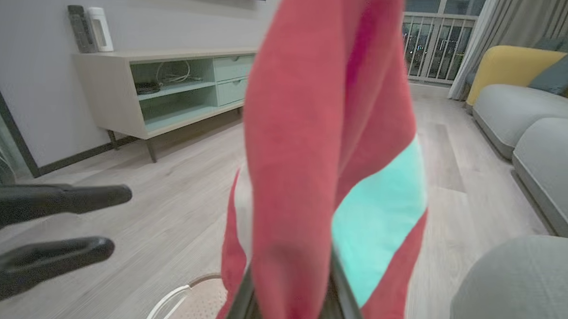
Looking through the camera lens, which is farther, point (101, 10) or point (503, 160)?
point (503, 160)

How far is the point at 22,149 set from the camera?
1.13 meters

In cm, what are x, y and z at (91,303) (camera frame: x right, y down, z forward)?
(-51.5, 38.5, 63.6)

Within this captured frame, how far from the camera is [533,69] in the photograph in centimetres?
213.4

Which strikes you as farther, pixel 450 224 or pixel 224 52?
pixel 224 52

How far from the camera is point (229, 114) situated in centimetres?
223.3

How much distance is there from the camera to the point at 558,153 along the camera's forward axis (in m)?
0.96

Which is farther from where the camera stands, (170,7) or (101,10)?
(170,7)

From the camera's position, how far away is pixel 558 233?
2.874 feet

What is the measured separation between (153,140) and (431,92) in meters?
3.70

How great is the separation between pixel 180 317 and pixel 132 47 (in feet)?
4.98

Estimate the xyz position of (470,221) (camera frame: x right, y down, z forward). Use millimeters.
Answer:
(774, 258, 957)

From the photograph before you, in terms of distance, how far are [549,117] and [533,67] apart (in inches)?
55.59

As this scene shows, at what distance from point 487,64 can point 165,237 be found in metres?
3.21

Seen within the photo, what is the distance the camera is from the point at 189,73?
1.61 m

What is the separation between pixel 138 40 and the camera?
4.781 feet

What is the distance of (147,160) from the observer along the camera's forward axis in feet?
4.57
